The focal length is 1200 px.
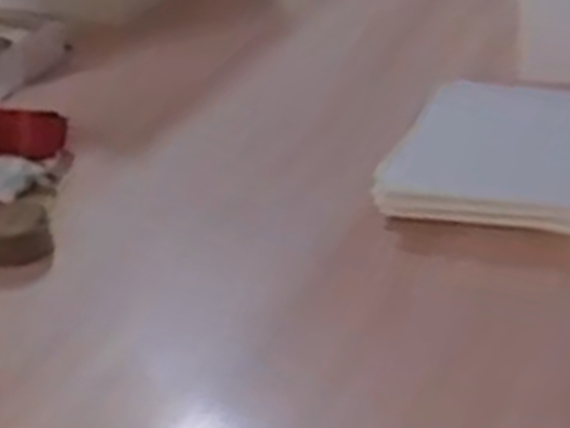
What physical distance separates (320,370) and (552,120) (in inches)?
15.52

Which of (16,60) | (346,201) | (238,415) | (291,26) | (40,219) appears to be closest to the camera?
(238,415)

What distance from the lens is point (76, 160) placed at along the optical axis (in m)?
1.348

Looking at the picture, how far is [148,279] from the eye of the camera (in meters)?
1.186

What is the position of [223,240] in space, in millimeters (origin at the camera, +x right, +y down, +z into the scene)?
(-65, 28, 1275)

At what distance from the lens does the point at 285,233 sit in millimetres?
1294

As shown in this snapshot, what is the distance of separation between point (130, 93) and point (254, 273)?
1.443 ft

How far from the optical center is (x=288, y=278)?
1200 mm

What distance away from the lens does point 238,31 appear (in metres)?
1.670

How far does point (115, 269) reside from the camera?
46.91 inches

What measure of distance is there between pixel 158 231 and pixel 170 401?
0.258 meters

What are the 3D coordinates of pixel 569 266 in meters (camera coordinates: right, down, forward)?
(0.256, 0.047, 1.078)

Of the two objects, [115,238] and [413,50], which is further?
[413,50]

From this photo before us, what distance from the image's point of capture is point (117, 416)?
104.8cm

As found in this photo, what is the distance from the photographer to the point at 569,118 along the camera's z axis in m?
1.273

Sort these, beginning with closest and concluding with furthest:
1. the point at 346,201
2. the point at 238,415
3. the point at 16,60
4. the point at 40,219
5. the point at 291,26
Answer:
the point at 238,415 → the point at 40,219 → the point at 346,201 → the point at 16,60 → the point at 291,26

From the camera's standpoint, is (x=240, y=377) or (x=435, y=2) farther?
(x=435, y=2)

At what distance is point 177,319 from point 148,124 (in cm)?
43.8

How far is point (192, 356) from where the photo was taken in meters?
1.114

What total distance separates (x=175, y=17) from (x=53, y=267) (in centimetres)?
59.4

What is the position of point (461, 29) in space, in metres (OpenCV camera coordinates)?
(0.240, -0.251, 1.633)

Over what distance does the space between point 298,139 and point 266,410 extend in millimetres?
525

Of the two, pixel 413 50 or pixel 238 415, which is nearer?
pixel 238 415
